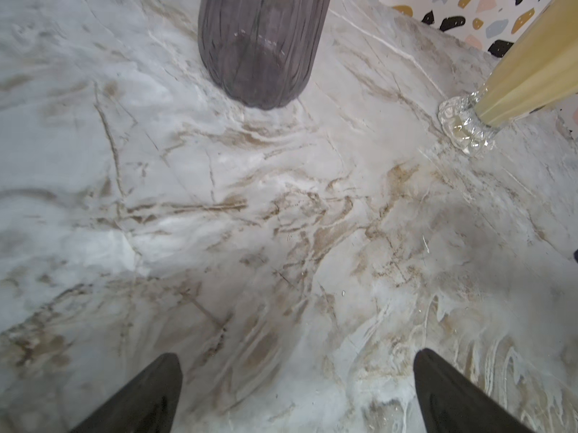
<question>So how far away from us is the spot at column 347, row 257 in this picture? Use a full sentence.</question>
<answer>Along the camera's viewing axis, the spot at column 347, row 257 is 20 cm out.</answer>
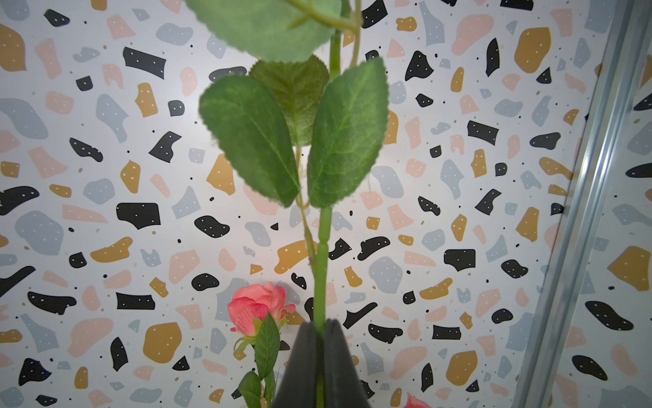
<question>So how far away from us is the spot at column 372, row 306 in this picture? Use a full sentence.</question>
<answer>Along the camera's viewing axis, the spot at column 372, row 306 is 38 cm out.</answer>
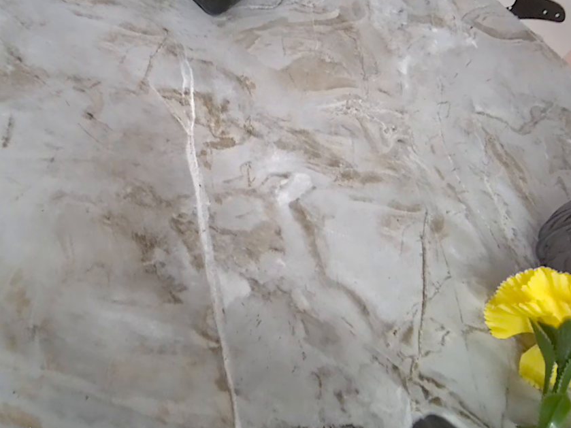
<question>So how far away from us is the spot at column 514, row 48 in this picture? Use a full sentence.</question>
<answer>Along the camera's viewing axis, the spot at column 514, row 48 is 46 cm out.</answer>
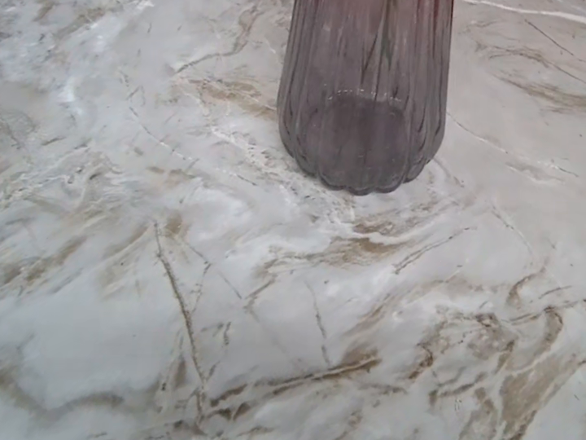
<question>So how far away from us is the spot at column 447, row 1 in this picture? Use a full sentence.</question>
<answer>Along the camera's viewing axis, the spot at column 447, row 1 is 25 cm out.</answer>
